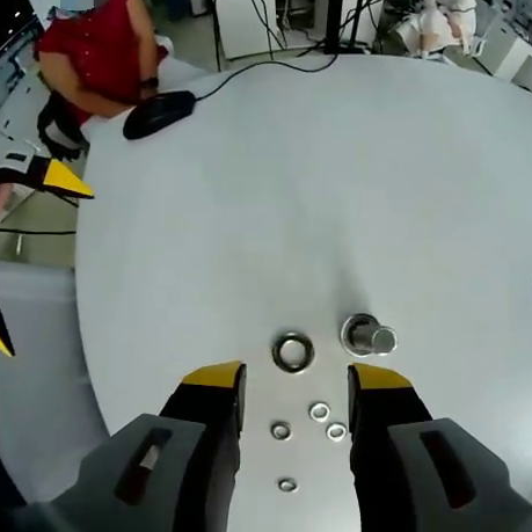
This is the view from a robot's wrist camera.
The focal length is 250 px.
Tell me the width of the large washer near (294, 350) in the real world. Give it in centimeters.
about 3.5 centimeters

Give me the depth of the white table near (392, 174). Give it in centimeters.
about 23.8 centimeters

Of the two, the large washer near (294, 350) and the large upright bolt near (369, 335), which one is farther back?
the large washer

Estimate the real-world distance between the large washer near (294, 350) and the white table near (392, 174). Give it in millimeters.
about 206 millimeters

